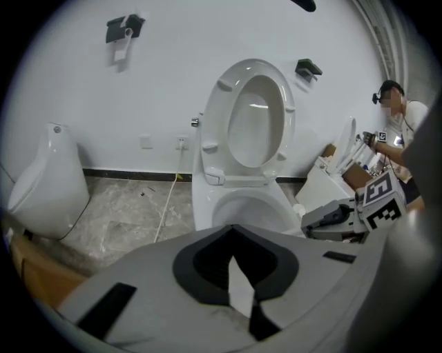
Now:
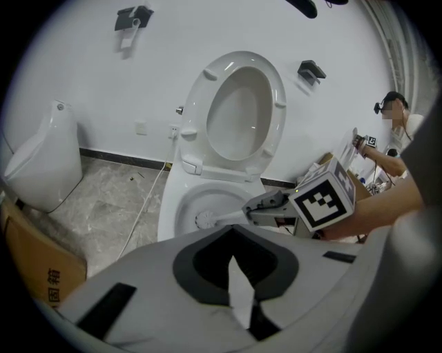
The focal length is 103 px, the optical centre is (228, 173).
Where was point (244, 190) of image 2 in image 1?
[265, 194]
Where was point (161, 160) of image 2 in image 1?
[171, 172]
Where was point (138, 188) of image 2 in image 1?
[151, 203]
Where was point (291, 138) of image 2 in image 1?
[294, 136]
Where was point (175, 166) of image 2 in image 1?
[196, 179]
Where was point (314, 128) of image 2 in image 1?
[315, 123]
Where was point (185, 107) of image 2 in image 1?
[201, 119]
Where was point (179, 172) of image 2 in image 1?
[202, 184]
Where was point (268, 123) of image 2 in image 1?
[281, 128]
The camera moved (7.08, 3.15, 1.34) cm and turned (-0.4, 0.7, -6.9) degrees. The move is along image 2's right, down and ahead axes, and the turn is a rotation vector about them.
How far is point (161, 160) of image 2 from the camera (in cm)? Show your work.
Same point in image 1: (171, 172)
Lens distortion: too large to triangulate
Depth ≈ 74.3 cm
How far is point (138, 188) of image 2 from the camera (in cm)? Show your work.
Same point in image 1: (151, 203)
Lens distortion: too large to triangulate
Depth ≈ 60.0 cm
